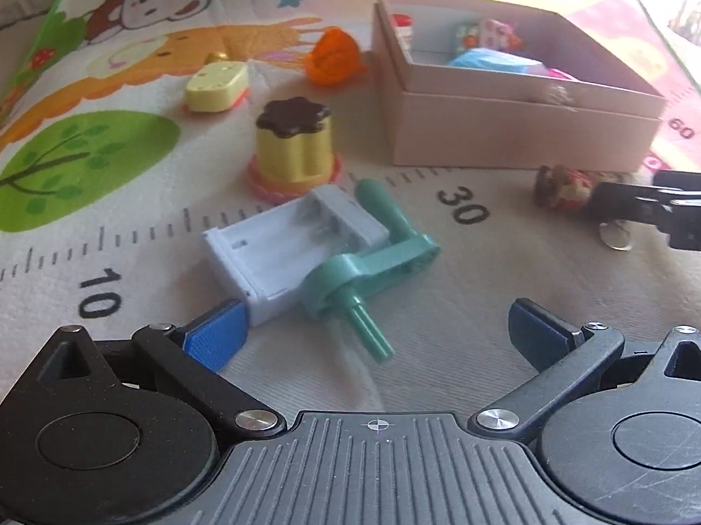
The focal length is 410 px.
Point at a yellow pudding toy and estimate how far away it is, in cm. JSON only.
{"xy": [292, 147], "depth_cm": 20.8}
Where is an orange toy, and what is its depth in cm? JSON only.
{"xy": [333, 57], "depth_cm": 32.5}
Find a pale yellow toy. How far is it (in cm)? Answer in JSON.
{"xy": [216, 90], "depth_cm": 26.4}
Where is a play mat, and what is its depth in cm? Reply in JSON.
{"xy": [484, 306], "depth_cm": 18.3}
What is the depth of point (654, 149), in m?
0.31
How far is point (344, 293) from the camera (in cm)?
16.0
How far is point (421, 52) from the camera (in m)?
0.39
